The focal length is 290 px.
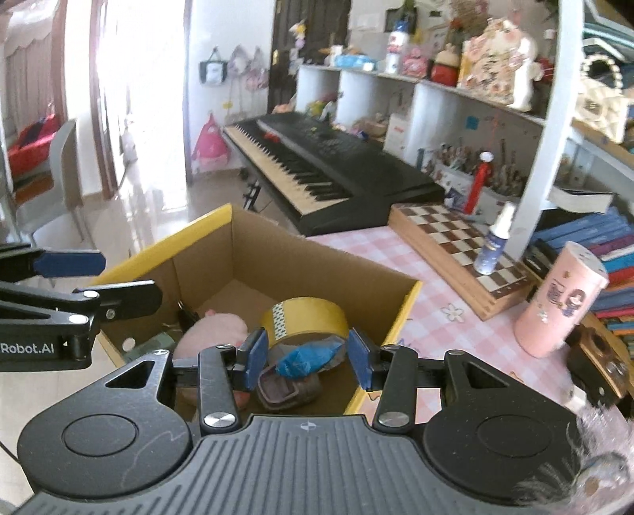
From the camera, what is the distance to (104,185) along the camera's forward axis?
209.9 centimetres

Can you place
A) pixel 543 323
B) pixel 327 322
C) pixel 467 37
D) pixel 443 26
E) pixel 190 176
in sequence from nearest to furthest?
1. pixel 327 322
2. pixel 543 323
3. pixel 467 37
4. pixel 443 26
5. pixel 190 176

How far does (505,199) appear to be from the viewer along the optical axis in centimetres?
58.2

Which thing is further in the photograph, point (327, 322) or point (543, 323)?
point (543, 323)

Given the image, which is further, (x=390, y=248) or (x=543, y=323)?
(x=390, y=248)

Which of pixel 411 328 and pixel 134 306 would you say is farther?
pixel 411 328

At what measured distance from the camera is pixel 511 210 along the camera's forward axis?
0.343 meters

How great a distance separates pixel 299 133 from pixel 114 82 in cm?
214.9

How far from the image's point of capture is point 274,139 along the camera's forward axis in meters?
0.963

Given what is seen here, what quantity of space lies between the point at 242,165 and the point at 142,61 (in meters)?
1.396

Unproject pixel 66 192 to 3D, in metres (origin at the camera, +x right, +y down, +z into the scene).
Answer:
(-1.313, -0.388, 1.199)

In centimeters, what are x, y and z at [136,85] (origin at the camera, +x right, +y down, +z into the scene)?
(-149.0, -156.2, 193.6)

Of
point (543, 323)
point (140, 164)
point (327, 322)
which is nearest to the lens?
point (327, 322)

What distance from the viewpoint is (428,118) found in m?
0.707

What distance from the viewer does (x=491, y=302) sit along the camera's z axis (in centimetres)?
36.9

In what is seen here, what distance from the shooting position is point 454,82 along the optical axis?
53.6 centimetres

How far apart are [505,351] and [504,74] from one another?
1.534 ft

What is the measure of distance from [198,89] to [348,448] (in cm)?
258.6

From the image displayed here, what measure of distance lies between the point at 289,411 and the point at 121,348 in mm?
191

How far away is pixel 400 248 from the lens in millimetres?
521

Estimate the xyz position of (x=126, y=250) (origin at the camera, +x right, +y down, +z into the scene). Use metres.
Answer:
(-1.145, -0.084, 1.642)

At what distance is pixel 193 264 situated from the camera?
327 millimetres
